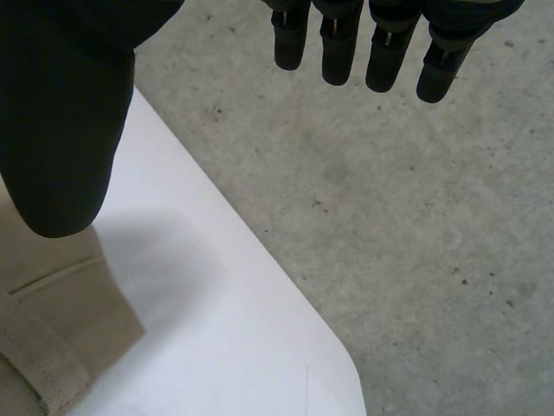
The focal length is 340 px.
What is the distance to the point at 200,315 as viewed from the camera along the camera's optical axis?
262 mm

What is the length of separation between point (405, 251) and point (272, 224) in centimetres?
20.7

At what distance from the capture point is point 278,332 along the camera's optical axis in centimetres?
36.3

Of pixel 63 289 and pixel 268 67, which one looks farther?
pixel 268 67

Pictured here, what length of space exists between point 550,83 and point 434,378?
0.465 meters

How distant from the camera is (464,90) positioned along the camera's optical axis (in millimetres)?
472

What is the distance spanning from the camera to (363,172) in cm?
50.5

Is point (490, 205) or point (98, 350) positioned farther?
point (490, 205)

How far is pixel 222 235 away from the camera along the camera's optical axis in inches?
16.46

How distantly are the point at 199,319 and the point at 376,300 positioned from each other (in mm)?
356

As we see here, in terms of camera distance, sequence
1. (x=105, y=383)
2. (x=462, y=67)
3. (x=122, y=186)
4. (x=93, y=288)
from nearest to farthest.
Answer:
(x=105, y=383) → (x=93, y=288) → (x=122, y=186) → (x=462, y=67)

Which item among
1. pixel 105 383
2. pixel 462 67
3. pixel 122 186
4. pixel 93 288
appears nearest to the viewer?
pixel 105 383

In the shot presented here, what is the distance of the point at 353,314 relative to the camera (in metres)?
0.541

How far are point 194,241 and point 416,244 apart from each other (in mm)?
342

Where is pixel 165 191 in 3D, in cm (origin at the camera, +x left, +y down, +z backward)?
(11.4, -1.5, -35.9)

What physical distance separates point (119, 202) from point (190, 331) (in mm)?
115

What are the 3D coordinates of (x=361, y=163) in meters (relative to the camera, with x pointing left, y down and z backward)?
(-0.129, -0.062, -0.503)

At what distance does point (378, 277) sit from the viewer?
52.7 centimetres

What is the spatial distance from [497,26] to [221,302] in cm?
50.2

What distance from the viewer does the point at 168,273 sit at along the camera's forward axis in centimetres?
26.4

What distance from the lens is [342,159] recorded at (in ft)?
1.660

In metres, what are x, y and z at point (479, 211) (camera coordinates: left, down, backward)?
(-0.299, 0.010, -0.494)

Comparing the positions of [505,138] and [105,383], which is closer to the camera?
[105,383]
